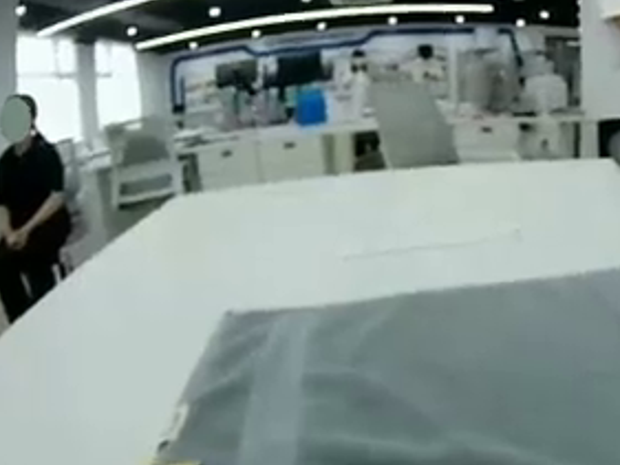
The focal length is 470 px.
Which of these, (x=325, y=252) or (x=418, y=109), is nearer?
(x=325, y=252)

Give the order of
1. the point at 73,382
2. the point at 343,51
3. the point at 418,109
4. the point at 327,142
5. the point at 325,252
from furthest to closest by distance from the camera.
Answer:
the point at 343,51, the point at 327,142, the point at 418,109, the point at 325,252, the point at 73,382

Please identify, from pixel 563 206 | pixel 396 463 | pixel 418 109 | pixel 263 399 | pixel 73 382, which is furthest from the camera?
pixel 418 109

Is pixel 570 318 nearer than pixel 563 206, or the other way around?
pixel 570 318

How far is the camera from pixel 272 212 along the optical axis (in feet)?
2.797

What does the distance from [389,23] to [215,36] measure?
242.8cm

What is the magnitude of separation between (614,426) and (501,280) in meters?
0.236

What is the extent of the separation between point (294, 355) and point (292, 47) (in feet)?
20.284

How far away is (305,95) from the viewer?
333.1 centimetres

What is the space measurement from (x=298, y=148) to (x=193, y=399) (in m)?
2.494

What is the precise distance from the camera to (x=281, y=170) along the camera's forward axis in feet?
9.080

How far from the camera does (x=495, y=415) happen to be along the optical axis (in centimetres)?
25.1

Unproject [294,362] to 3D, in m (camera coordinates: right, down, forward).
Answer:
(-0.015, 0.099, 0.356)

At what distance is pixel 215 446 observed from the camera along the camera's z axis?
271mm

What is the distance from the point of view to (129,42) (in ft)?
20.686

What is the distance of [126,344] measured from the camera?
0.427 metres

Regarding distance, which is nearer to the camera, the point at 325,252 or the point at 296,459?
the point at 296,459

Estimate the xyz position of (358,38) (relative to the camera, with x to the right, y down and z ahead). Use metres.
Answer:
(0.495, -2.527, 5.755)

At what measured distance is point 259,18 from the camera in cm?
599.7

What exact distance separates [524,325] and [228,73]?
594.3 centimetres

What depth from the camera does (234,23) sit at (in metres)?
6.058

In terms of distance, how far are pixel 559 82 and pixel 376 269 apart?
341.5 centimetres

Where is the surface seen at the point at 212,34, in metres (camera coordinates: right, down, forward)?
(-1.538, -2.756, 6.167)
